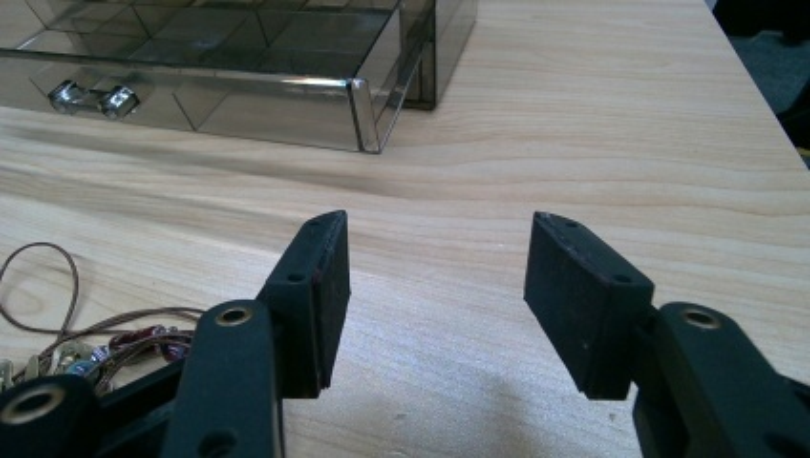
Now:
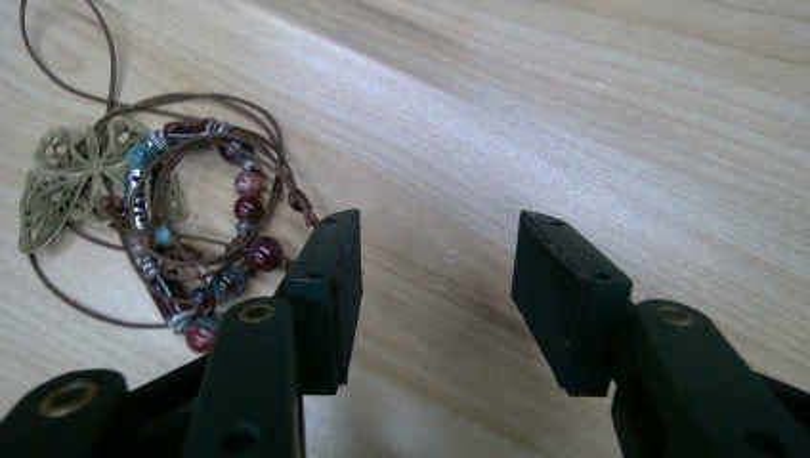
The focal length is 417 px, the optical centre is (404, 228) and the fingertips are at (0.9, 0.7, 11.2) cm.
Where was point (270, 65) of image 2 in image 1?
[219, 278]
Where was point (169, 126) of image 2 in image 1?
[115, 338]
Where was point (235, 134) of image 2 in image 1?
[180, 333]
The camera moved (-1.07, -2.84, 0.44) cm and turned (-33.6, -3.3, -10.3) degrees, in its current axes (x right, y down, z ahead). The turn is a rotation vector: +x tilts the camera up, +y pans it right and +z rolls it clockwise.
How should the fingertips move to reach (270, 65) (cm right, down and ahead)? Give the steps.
Match in image 1: (219, 278)
Lens distortion: small
Without the rotation = (219, 278) rotated by (33.6, 3.3, 10.3) degrees = (242, -17)
Disparity in y = -17 - 65 = -82 px
Pixels from centre = -17 - 228 = -245 px
Depth = (focal length × move down - pixels from centre × move ahead) / disparity = (417 × (-2.84) - (-245) × 0.44) / (-82) = (-1184.28 - (-107.8)) / (-82) = -1076.48 / (-82) = 13.1 cm
Right of the camera = (x - centre x) × depth / focal length = (270 - 404) × 13.1 / 417 = -4.2 cm
Down from the camera = (y - centre y) × depth / focal length = (65 - 228) × 13.1 / 417 = -5.1 cm
Offset = (right, down, depth) - fingertips = (-4.2, -5.1, 13.1) - (0.9, 0.7, 11.2) = (-5.1, -5.8, 1.9) cm
Between the fingers? no
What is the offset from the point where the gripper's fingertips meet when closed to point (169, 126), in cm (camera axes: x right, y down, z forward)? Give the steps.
Match in image 1: (115, 338)
Lens distortion: small
Without the rotation = (115, 338) rotated by (33.6, 3.3, 10.3) degrees = (142, 33)
Disparity in y = 33 - 126 = -93 px
Pixels from centre = 33 - 228 = -195 px
Depth = (focal length × move down - pixels from centre × move ahead) / disparity = (417 × (-2.84) - (-195) × 0.44) / (-93) = (-1184.28 - (-85.8)) / (-93) = -1098.48 / (-93) = 11.8 cm
Right of the camera = (x - centre x) × depth / focal length = (169 - 404) × 11.8 / 417 = -6.6 cm
Down from the camera = (y - centre y) × depth / focal length = (126 - 228) × 11.8 / 417 = -2.9 cm
Offset = (right, down, depth) - fingertips = (-6.6, -2.9, 11.8) - (0.9, 0.7, 11.2) = (-7.5, -3.6, 0.6) cm
Between the fingers? no
